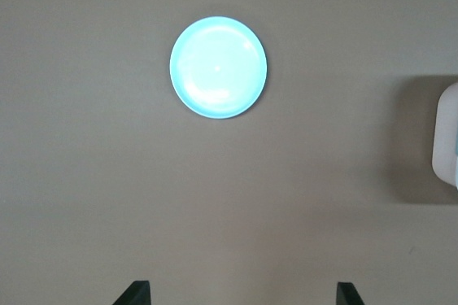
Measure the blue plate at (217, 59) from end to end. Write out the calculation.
Actual span: about 18.6 cm
Edge pixels: (218, 16), (218, 118)
Span in pixels = 118 - 16 = 102 px
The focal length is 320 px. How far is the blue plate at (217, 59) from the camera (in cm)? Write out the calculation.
Distance from the camera = focal length * actual span / span in pixels = 320 * 18.6 / 102 = 58.4 cm
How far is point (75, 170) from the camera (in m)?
0.658
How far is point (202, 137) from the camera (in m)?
0.641
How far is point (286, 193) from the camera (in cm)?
65.9
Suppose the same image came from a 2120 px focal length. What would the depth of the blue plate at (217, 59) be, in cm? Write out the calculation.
Distance from the camera = focal length * actual span / span in pixels = 2120 * 18.6 / 102 = 386.6 cm
